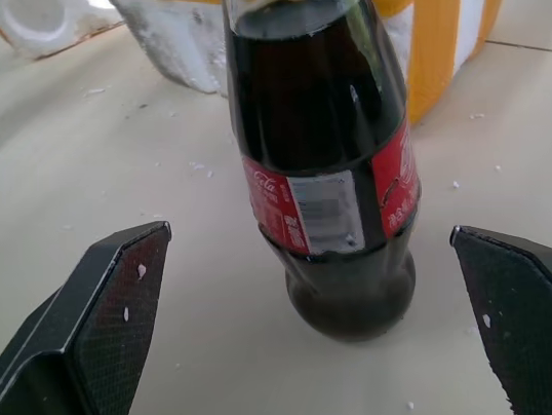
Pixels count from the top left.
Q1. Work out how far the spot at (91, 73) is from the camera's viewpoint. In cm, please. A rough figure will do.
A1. 45 centimeters

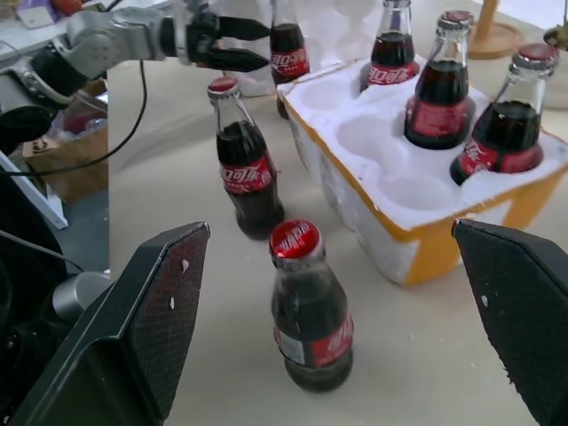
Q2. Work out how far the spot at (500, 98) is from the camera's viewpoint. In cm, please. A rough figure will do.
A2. 26 centimeters

